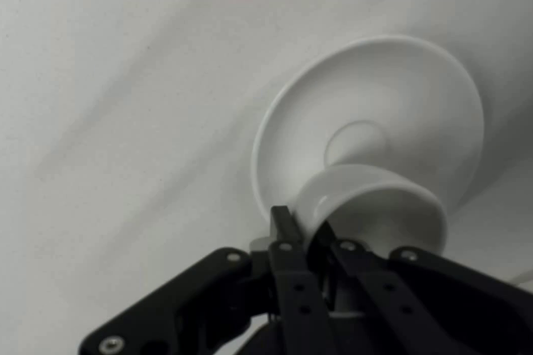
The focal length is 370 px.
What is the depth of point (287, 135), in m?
0.191
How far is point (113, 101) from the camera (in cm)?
18.3
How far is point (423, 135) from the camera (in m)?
0.197
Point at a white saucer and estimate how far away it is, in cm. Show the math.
Pixel: (378, 107)
Edge pixels: (258, 130), (483, 120)
Apparent size = √((483 − 258)² + (130 − 120)²) = 225 px
True size ≈ 11.4 cm
Depth = focal length × true size ÷ apparent size = 370 × 11.4 ÷ 225 = 18.7 cm
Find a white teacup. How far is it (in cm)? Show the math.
Pixel: (382, 211)
Edge pixels: (296, 200), (446, 220)
Apparent size = √((446 − 296)² + (220 − 200)²) = 151 px
True size ≈ 6.9 cm
Depth = focal length × true size ÷ apparent size = 370 × 6.9 ÷ 151 = 16.9 cm
